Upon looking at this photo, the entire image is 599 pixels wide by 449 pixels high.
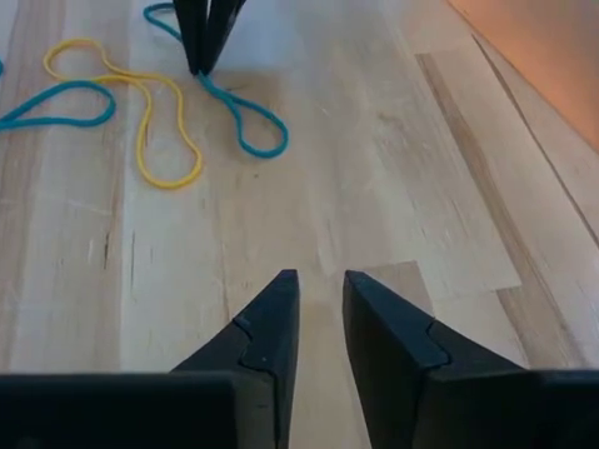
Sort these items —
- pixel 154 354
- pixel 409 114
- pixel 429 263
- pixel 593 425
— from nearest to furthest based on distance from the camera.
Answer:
pixel 593 425, pixel 154 354, pixel 429 263, pixel 409 114

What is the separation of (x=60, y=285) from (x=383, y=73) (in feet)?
0.690

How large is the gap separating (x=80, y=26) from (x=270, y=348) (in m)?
0.288

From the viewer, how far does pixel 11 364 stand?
16.2cm

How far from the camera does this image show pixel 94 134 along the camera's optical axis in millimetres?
222

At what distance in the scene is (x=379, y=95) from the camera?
0.240 m

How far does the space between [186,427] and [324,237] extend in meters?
0.161

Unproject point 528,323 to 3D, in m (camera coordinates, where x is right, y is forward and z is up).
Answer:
(0.098, 0.176, -0.042)

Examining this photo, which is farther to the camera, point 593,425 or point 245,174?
point 245,174

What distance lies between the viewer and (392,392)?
74 millimetres

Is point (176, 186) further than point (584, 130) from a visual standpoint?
No

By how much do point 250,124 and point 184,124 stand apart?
0.122 ft

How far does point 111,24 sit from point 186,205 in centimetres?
15.7

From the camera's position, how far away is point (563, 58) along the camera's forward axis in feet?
0.731

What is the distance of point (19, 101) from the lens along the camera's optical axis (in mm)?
232

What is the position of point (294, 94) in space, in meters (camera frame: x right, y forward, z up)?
(-0.003, 0.239, 0.076)

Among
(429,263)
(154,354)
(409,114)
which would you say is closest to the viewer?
(154,354)

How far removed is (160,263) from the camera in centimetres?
18.6

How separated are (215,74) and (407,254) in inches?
6.15

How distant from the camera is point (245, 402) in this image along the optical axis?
0.035 m

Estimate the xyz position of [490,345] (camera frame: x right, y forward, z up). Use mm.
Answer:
(79, 171, -50)

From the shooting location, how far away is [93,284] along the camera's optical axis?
0.591 feet

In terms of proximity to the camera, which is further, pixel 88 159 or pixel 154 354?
pixel 88 159
